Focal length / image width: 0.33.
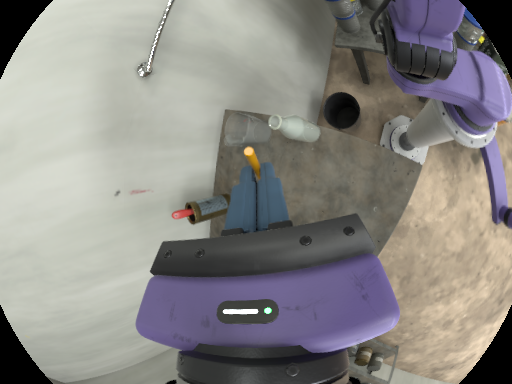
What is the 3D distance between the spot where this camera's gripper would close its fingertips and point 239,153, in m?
0.44

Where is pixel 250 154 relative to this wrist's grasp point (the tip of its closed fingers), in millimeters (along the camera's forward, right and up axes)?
(-43, -7, 12)

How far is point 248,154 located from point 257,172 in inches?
1.47

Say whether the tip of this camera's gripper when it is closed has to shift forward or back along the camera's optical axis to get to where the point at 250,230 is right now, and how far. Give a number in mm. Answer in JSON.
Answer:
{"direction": "back", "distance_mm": 67}

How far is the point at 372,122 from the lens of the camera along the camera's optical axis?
0.92 meters

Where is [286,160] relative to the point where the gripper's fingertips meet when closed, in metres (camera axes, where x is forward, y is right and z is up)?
(0.305, 0.082, 0.074)

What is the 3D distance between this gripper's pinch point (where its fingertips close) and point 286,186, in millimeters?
331

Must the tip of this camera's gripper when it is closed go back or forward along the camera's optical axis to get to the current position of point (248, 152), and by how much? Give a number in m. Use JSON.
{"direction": "back", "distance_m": 0.042}

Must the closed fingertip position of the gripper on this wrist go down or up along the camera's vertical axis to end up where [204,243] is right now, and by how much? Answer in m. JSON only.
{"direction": "down", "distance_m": 0.036}

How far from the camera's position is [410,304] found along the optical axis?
79.2 centimetres

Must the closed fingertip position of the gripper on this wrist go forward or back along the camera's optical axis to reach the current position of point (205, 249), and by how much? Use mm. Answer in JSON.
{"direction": "back", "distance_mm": 87}

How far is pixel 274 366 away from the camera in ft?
0.08

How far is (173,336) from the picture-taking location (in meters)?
0.04

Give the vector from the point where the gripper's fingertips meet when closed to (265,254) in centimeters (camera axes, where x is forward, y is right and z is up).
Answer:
(-9.4, 0.0, -3.6)

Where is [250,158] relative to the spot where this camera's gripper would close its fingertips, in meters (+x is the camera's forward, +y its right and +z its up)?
(-0.038, -0.007, 0.010)

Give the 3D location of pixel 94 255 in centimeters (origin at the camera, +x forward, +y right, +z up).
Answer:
(37.9, -58.8, -23.1)

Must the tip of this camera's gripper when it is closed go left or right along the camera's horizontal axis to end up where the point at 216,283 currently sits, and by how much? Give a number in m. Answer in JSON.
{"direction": "left", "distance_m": 0.017}

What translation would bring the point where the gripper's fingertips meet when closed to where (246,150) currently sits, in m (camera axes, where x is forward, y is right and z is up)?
(-0.042, -0.009, 0.015)
